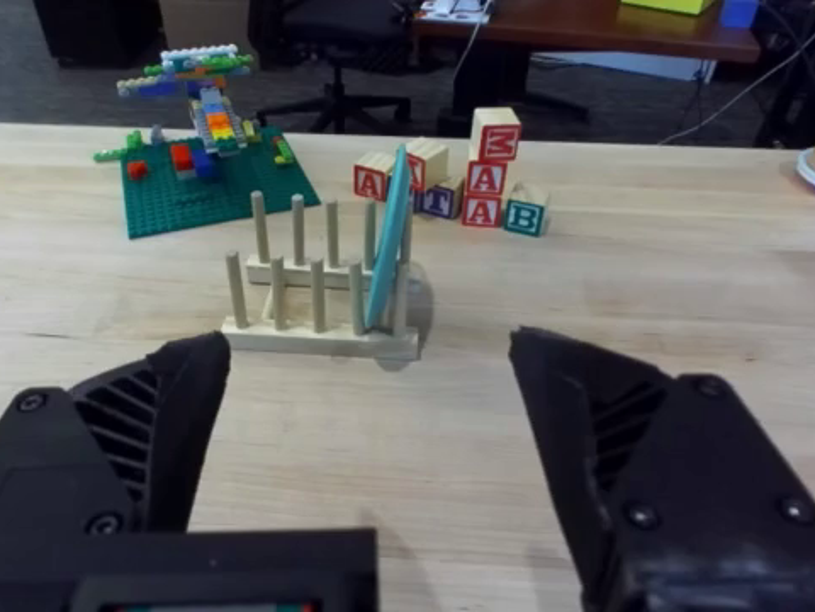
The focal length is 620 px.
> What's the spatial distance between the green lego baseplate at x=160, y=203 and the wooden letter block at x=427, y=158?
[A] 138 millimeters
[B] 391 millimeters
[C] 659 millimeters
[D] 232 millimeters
D
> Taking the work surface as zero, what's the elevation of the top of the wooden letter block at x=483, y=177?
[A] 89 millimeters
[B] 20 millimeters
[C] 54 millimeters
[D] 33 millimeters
C
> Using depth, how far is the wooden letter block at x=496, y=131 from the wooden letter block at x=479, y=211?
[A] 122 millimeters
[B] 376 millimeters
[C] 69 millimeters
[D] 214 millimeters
C
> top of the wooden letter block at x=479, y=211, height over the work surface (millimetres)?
24 millimeters.
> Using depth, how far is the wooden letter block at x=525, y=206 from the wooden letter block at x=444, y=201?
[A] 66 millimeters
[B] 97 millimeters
A
